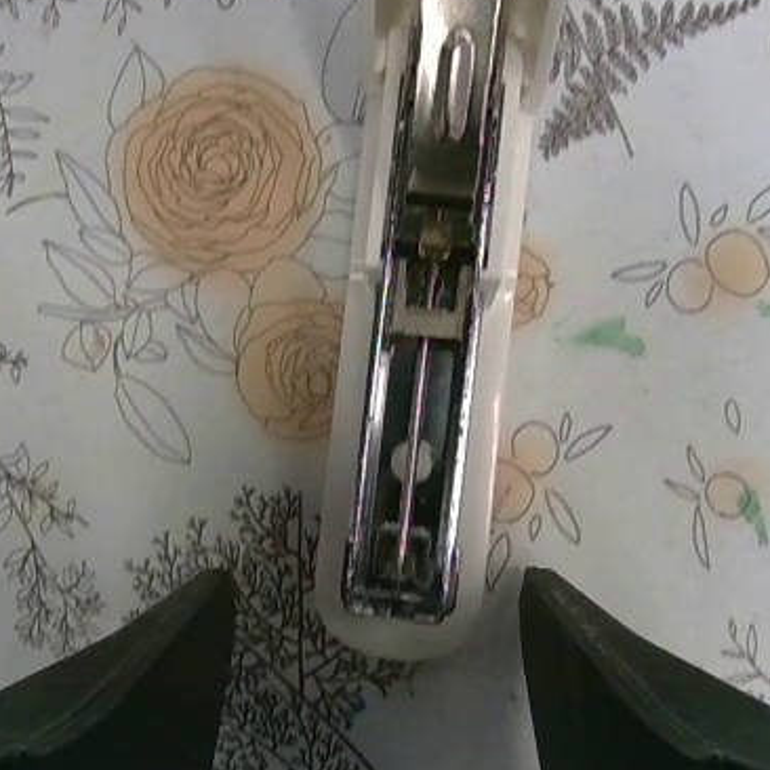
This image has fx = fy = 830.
Range to the white stapler located at 426,327? Roughly is fine.
13 cm
